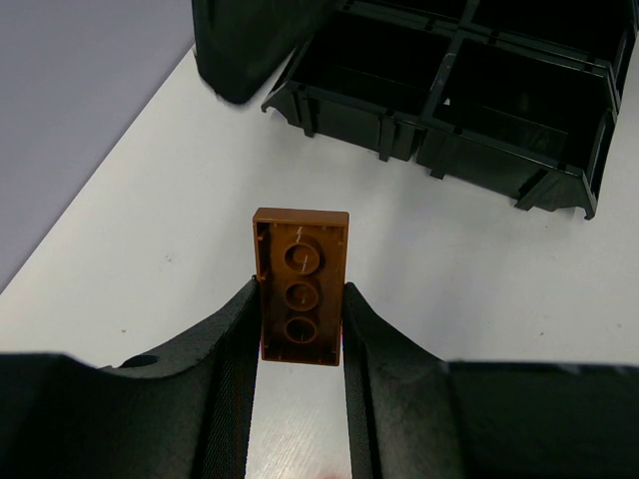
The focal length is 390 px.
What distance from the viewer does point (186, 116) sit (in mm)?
467

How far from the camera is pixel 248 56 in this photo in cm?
9.0

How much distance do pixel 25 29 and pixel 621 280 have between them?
58.1cm

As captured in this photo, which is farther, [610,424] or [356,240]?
[356,240]

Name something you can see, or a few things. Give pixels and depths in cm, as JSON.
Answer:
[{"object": "brown brick", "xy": [299, 284], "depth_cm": 13.7}, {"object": "black tray", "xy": [470, 141], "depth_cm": 33.4}]

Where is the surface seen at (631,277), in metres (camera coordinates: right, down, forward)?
(0.293, 0.034, 0.361)

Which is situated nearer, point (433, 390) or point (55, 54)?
point (433, 390)

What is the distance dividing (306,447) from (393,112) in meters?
0.305

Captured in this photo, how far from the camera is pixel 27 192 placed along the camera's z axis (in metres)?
0.394

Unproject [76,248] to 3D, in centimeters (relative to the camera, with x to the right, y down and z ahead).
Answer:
(-25.8, 0.7, 41.4)

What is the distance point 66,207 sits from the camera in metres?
0.438

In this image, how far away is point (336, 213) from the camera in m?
0.133

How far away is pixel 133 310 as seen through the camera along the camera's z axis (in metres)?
0.385

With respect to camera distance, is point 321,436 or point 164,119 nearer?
point 321,436

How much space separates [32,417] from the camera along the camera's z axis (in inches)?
1.37

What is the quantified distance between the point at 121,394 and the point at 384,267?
34.7 centimetres

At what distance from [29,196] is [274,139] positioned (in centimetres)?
26.1

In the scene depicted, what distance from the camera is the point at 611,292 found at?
14.09 inches
